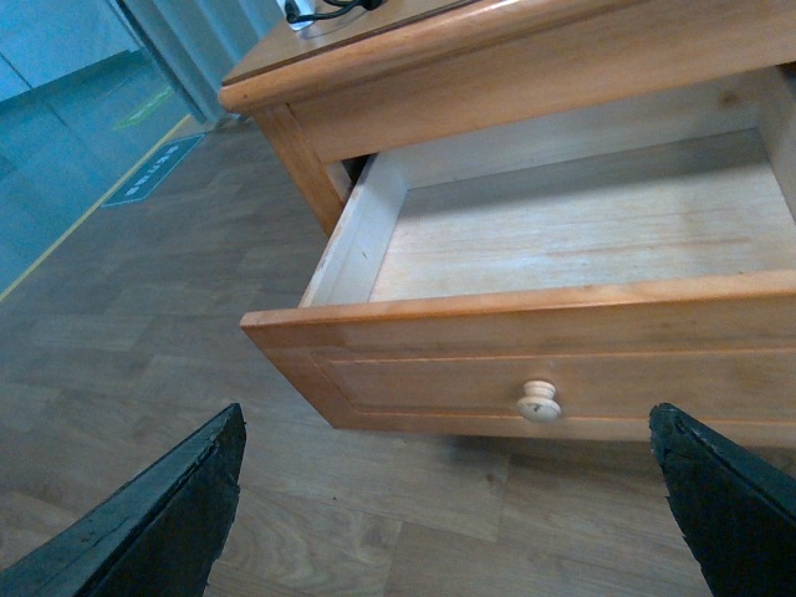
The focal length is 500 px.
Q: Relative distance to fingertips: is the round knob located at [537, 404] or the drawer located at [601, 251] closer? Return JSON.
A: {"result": "round knob"}
